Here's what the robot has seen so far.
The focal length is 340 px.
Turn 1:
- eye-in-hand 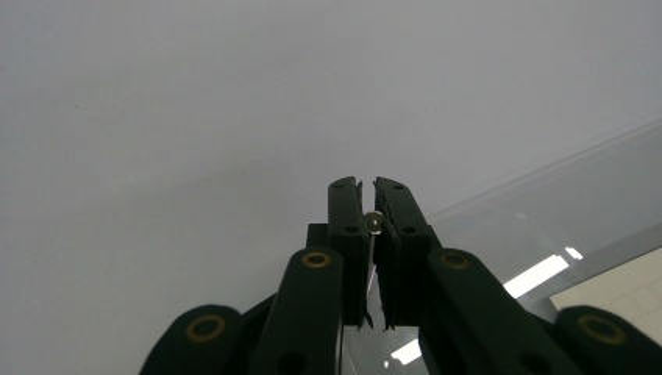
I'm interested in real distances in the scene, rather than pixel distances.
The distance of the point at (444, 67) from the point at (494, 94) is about 29 mm.
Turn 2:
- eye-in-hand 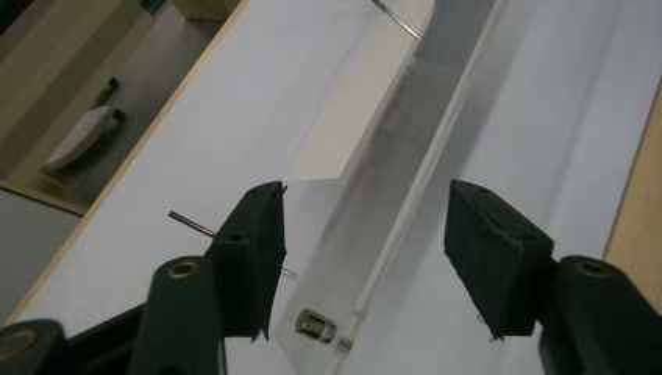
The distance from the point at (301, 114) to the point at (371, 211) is 144 mm.
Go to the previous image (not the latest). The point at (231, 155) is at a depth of 156 mm.
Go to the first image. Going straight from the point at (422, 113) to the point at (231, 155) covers 95 mm.
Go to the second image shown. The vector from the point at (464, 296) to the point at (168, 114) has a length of 433 mm.
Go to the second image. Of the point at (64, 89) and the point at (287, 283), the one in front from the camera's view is the point at (287, 283).
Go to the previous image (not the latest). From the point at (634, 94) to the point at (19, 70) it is 316 mm.
